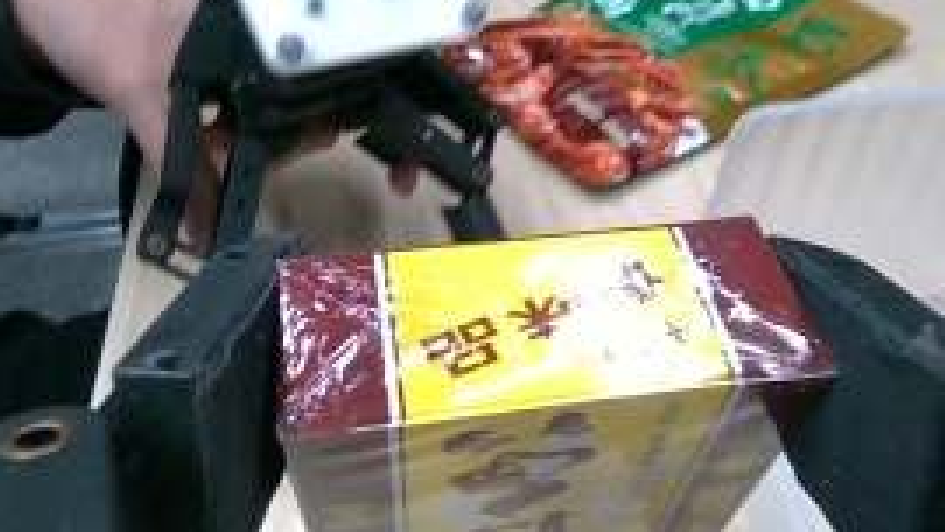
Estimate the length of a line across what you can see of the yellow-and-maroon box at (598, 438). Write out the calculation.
Real size ≈ 5.4 cm
Endpoints: (288, 466), (783, 422)
Apparent size = √((783 − 288)² + (466 − 422)²) = 497 px
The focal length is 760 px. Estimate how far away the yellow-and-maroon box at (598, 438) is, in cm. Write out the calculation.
Distance from the camera = focal length × real size / apparent size = 760 × 5.4 / 497 = 8.3 cm
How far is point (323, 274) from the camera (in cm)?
8.4
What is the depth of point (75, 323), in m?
0.397
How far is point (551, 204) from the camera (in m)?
0.345
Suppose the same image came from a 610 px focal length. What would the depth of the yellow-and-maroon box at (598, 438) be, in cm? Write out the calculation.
Distance from the camera = focal length × real size / apparent size = 610 × 5.4 / 497 = 6.6 cm
